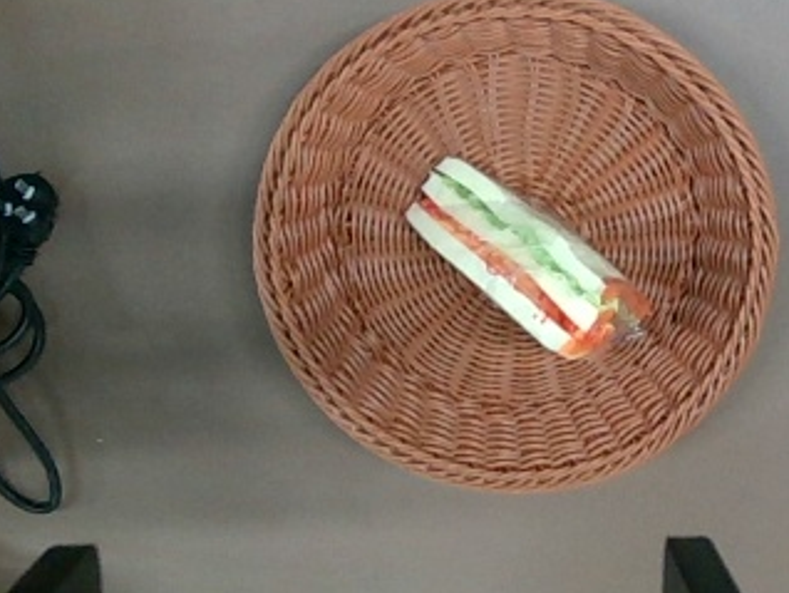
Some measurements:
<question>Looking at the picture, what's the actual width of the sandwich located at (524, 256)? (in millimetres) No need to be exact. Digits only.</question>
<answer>52</answer>
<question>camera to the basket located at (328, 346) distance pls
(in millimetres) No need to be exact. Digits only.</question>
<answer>576</answer>
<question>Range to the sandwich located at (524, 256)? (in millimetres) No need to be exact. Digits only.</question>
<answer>502</answer>
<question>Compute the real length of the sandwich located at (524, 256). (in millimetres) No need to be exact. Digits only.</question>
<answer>139</answer>
